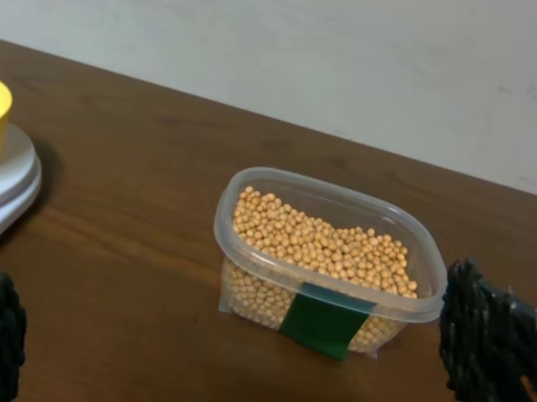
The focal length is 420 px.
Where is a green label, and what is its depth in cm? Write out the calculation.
Pixel: (321, 324)
Edge pixels: (293, 301), (355, 332)
Size in the image = √((355 − 293)² + (332 − 301)²) = 69 px
Actual size ≈ 4.6 cm
Depth = focal length × actual size / size in the image = 420 × 4.6 / 69 = 28.0 cm
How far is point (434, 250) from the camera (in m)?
0.303
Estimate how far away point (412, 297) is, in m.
0.277
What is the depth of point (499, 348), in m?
0.071
